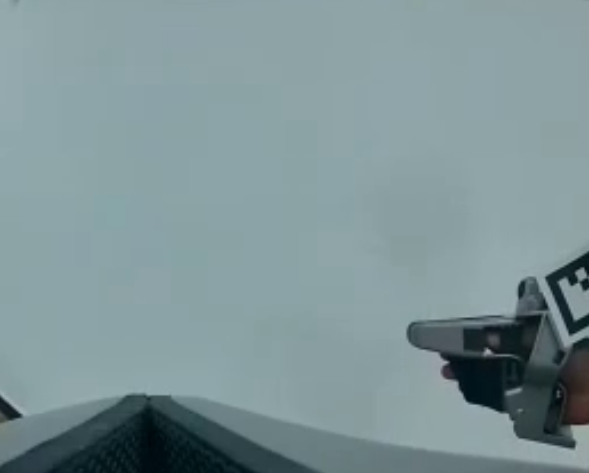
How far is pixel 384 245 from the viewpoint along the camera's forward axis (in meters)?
0.956

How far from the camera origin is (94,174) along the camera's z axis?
104.6 cm

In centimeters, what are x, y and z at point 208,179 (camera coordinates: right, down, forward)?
(-24.7, -17.3, 101.2)

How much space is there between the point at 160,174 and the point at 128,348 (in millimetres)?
583

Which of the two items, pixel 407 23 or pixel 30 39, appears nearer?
pixel 407 23

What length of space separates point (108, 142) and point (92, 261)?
43.3 cm

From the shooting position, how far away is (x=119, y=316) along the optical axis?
1002 millimetres

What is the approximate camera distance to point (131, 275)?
1010mm

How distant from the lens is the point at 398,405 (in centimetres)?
91.9

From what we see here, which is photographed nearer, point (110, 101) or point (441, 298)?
point (441, 298)

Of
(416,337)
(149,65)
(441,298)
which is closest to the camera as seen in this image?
(416,337)

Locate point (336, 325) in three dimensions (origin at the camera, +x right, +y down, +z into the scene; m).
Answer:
(0.117, 0.232, 0.953)

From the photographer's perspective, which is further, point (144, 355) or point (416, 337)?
point (144, 355)

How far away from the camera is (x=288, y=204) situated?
3.243 feet

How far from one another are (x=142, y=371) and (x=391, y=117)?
1048 mm

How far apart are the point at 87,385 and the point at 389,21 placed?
1524mm

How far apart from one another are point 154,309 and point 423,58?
1.083 metres

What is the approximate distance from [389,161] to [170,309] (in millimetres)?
751

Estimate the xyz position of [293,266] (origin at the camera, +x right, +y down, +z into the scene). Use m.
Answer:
(-0.002, 0.080, 0.975)

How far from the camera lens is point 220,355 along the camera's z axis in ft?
3.189

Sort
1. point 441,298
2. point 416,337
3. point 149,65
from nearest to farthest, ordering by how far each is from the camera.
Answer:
point 416,337 → point 441,298 → point 149,65

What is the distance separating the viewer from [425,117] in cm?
96.5

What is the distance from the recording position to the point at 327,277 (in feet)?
3.164
